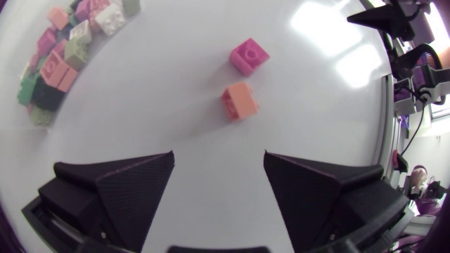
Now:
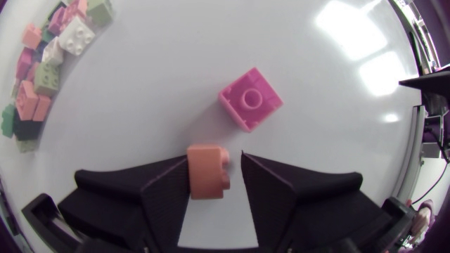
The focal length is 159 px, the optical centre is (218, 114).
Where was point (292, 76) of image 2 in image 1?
[273, 47]
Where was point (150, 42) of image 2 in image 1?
[175, 26]
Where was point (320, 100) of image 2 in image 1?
[294, 62]
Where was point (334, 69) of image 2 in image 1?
[302, 43]
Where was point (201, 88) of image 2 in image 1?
[216, 53]
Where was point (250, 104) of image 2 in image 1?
[251, 57]
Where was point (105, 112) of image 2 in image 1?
[140, 73]
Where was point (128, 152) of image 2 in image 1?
[162, 100]
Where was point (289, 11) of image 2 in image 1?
[267, 8]
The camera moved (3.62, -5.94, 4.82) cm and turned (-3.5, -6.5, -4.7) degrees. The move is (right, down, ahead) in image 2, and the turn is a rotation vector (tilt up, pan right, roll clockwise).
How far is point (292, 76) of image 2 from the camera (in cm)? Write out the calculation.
Match in image 1: (273, 47)
Lens distortion: too large to triangulate
Estimated depth ≈ 12.5 cm
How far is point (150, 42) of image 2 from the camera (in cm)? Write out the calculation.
Match in image 1: (175, 26)
Lens distortion: too large to triangulate
Estimated depth ≈ 12.2 cm
